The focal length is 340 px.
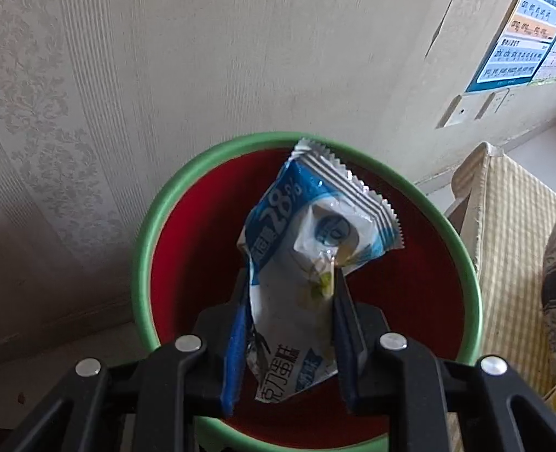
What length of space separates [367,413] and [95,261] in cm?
45.3

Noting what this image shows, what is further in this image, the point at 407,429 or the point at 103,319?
the point at 103,319

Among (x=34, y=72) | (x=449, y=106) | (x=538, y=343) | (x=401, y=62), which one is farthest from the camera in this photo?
(x=449, y=106)

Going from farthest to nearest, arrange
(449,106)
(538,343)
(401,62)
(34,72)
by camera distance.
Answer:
(449,106) > (401,62) > (538,343) > (34,72)

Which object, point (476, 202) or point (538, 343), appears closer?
point (538, 343)

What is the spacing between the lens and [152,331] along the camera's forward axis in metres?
0.182

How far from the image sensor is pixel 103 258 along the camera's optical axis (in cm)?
43.0

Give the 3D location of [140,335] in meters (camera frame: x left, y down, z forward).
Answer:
(0.080, 0.065, 0.178)

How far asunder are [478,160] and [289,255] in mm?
387

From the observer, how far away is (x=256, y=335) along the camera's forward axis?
4.32 inches

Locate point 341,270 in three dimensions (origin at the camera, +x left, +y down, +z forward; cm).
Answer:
(-2.1, 1.5, 10.9)

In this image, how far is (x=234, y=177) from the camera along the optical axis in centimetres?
27.2

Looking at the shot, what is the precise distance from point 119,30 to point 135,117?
0.090 meters

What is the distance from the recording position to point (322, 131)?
1.441 ft

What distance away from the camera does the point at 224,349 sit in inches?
3.20

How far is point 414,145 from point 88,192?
583mm

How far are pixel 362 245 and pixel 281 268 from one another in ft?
0.094

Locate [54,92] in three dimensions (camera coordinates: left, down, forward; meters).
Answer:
(0.181, -0.101, 0.212)

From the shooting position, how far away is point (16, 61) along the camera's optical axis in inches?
6.68

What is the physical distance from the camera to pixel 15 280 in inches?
14.25

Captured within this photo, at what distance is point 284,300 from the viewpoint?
4.13 inches

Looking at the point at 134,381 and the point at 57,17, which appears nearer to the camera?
the point at 134,381

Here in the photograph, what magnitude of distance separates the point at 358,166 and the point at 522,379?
0.242m
